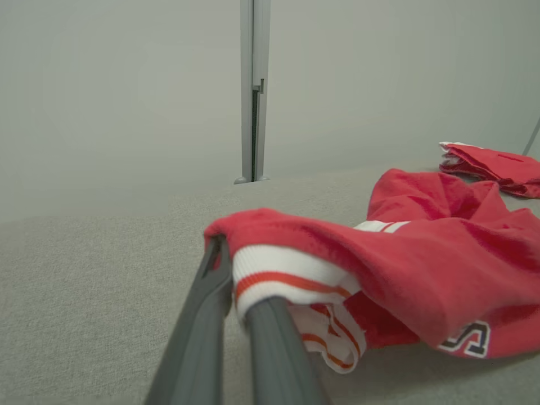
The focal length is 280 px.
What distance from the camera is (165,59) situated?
61.1 centimetres

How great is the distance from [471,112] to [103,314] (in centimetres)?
115.9

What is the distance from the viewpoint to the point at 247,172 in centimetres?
82.3

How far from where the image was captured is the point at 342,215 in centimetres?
37.6

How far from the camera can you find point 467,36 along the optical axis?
2.729ft

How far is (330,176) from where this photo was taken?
502mm

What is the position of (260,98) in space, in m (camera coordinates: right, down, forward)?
(-0.025, -0.268, 0.723)

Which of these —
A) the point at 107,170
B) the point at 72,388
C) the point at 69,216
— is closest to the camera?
the point at 72,388

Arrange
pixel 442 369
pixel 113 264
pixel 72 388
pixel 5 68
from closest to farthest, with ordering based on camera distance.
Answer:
1. pixel 72 388
2. pixel 442 369
3. pixel 113 264
4. pixel 5 68

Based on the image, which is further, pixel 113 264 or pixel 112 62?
pixel 112 62

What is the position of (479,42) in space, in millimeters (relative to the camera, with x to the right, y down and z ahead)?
(606, -464, 851)

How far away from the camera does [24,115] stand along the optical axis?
0.55 m

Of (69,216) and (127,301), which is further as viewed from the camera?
(69,216)

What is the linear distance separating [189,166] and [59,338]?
588 millimetres

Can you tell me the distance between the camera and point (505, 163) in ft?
1.57

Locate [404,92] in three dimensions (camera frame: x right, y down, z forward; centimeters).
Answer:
(38.9, -31.9, 85.1)

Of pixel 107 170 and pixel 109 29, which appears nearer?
pixel 109 29

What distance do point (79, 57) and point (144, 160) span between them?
0.26m

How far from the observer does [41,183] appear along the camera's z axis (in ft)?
2.04

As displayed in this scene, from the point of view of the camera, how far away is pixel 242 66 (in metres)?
0.68

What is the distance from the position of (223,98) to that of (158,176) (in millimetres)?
266

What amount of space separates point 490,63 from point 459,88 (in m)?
0.12

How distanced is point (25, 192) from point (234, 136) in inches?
21.73
